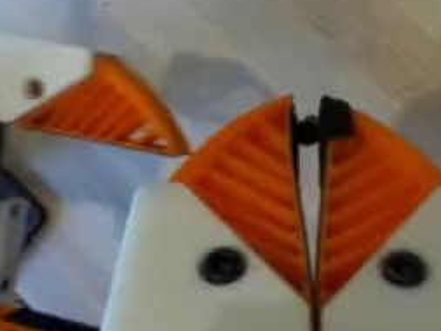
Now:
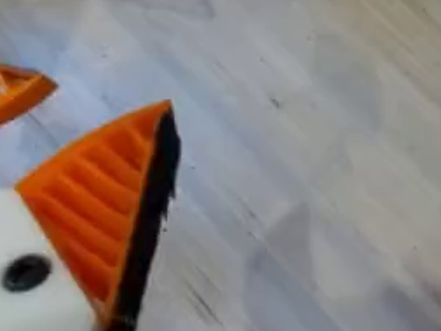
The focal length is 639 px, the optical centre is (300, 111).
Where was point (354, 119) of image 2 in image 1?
out of view
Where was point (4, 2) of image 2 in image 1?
hidden
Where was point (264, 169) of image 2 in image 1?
hidden
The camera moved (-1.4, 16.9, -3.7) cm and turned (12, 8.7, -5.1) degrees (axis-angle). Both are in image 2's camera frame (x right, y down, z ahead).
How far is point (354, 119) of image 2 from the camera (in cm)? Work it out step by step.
In image 1: out of view, so can't triangulate
Depth ≈ 42.6 cm
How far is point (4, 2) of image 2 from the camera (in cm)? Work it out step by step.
In image 1: hidden, so can't triangulate
Depth ≈ 46.4 cm
